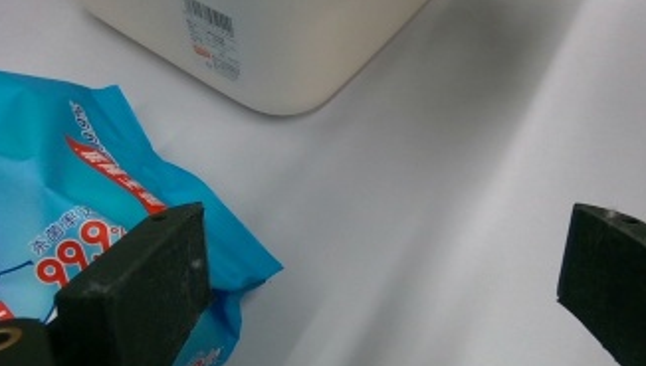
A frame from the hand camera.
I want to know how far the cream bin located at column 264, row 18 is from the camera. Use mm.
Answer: Estimated at 164 millimeters.
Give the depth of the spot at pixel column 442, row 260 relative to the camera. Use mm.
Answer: The depth is 194 millimeters.
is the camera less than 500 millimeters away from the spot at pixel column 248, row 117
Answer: yes
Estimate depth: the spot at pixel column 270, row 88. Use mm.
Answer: 198 millimeters.
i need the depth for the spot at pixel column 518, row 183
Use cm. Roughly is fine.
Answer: About 22 centimeters.
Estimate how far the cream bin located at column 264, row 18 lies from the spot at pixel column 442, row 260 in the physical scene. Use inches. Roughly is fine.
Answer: It's about 5 inches.
